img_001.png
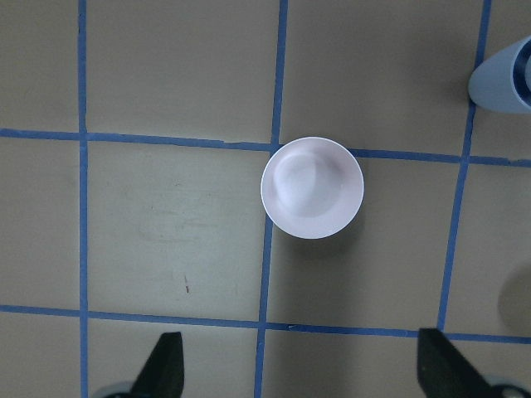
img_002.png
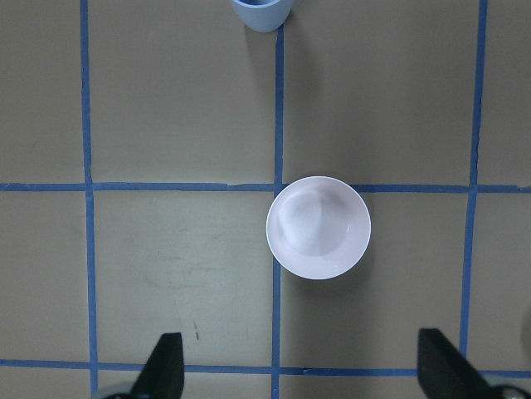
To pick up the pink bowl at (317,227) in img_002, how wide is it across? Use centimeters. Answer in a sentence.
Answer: In reality, the pink bowl at (317,227) in img_002 is 12.1 centimetres wide.
